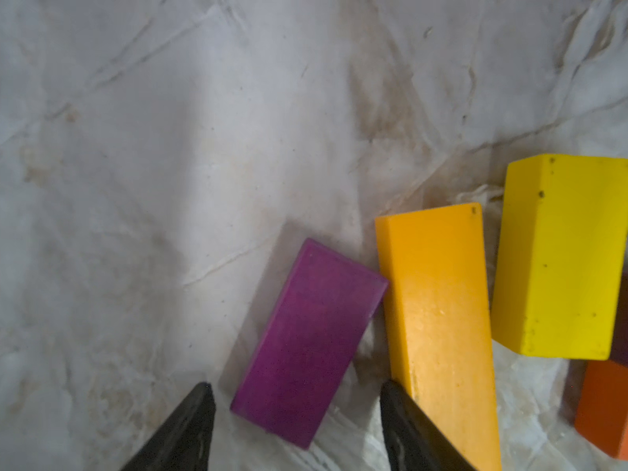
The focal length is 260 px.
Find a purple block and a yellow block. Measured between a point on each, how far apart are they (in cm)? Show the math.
Purple block: at (332, 293), depth: about 8.4 cm
Yellow block: at (567, 195), depth: about 8.3 cm
Offset across the image: about 8.0 cm
Depth offset = 8.4 - 8.3 = 0.1 cm
Straight-line distance = sqrt(offset across the image^2 + depth offset^2) = sqrt(8.0^2 + 0.1^2) = 8.0 cm
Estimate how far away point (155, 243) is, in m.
0.10
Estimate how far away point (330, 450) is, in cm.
10.2
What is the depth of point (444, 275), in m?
0.08
